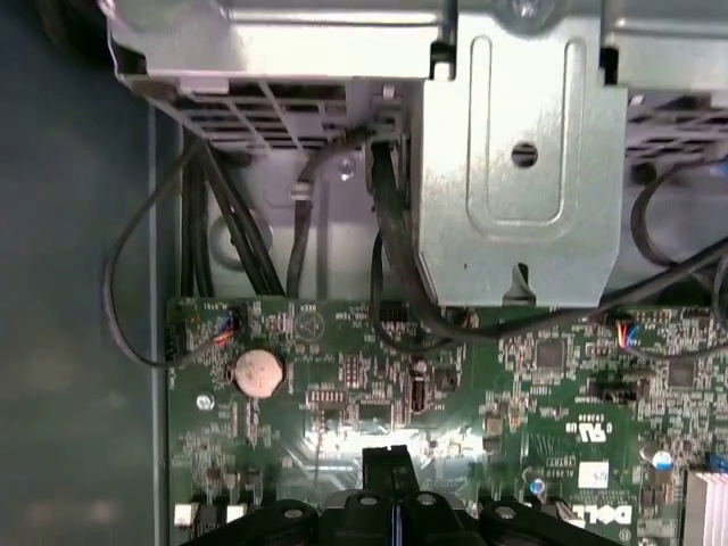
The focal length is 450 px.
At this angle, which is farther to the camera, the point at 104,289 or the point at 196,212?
the point at 196,212

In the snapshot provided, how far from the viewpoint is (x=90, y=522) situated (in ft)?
0.464

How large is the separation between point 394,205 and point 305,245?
0.092 metres

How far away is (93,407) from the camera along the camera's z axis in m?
0.142

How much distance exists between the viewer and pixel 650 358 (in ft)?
0.621

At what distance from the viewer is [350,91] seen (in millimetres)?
116

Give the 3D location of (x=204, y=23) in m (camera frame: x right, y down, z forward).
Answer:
(-0.036, -0.059, 0.103)

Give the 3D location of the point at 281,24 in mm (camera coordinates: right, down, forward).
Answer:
(-19, -59, 104)

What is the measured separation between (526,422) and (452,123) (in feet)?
0.464

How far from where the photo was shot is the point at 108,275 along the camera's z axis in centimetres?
14.6

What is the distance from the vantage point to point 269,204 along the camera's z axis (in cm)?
20.3

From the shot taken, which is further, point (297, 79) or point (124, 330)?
point (124, 330)

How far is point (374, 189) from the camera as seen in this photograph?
122 mm

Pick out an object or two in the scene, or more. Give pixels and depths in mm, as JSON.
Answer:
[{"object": "green motherboard", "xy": [547, 374], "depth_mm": 192}, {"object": "metal cage", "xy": [513, 171], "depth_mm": 105}]

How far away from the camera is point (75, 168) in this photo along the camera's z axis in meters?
0.131

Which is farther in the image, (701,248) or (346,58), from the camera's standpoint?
(701,248)

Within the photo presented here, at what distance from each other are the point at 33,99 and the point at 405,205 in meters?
0.100

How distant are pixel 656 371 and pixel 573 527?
0.129 meters
